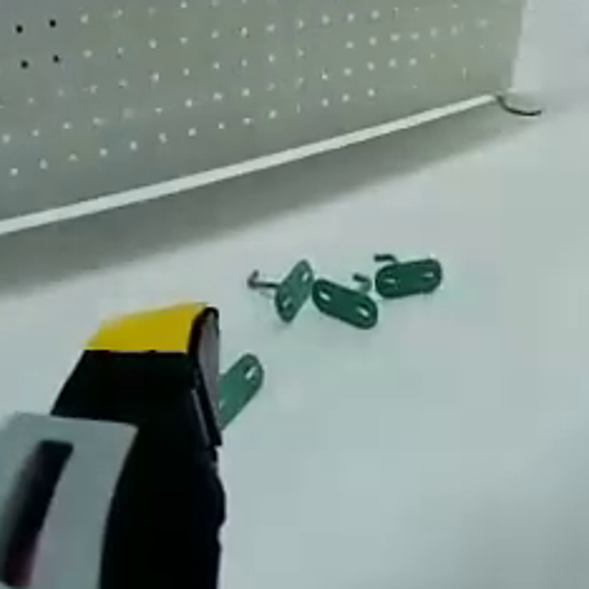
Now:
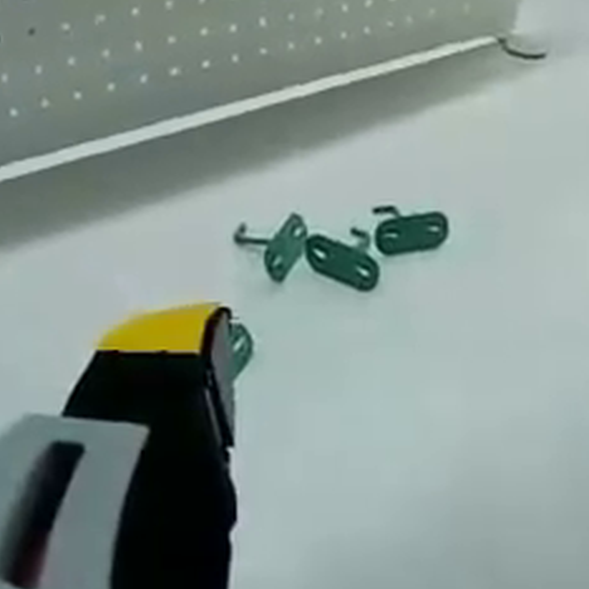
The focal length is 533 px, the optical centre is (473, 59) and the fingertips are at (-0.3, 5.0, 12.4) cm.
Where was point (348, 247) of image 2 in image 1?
[350, 291]
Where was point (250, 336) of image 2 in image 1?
[261, 366]
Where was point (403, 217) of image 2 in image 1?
[401, 264]
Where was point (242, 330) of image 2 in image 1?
[254, 361]
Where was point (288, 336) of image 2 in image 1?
[296, 372]
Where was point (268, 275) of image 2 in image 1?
[277, 315]
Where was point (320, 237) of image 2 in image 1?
[325, 282]
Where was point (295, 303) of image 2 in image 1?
[303, 341]
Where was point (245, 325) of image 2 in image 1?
[257, 357]
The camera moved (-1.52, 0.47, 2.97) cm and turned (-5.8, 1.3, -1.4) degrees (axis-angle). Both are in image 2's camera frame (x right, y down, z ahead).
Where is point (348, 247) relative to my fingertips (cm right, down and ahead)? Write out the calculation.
In image 1: (350, 291)
Lens distortion: too large to triangulate
Depth by eye ≈ 26.2 cm
Right of the camera ≈ -6.6 cm
Down from the camera ≈ 9.9 cm
Offset = (right, down, depth) − fingertips = (-6.6, 9.9, 26.2) − (-0.3, 5.0, 12.4) = (-6.3, 4.9, 13.8) cm
Between the fingers? no
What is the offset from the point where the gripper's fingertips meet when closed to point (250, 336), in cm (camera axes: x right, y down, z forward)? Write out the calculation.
In image 1: (261, 366)
Lens distortion: too large to triangulate
Depth by eye ≈ 20.9 cm
Right of the camera ≈ -10.4 cm
Down from the camera ≈ 12.9 cm
Offset = (right, down, depth) − fingertips = (-10.4, 12.9, 20.9) − (-0.3, 5.0, 12.4) = (-10.1, 7.9, 8.5) cm
Between the fingers? no
